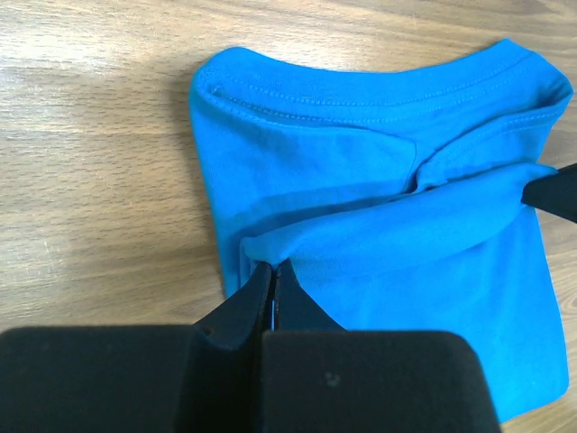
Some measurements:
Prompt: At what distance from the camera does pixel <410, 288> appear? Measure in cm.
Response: It's roughly 19.2 cm from the lens.

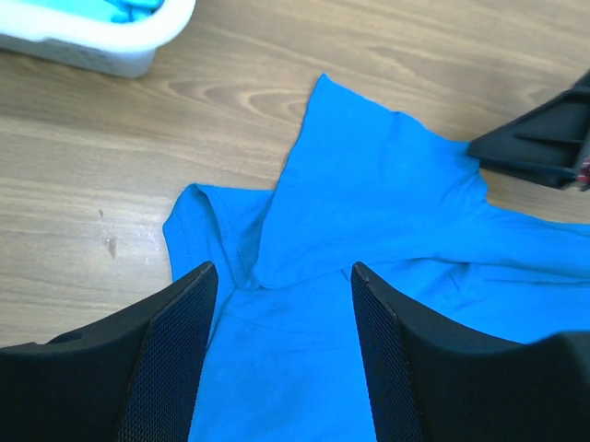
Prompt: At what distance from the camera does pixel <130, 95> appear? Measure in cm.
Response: It's roughly 27.2 cm from the lens.

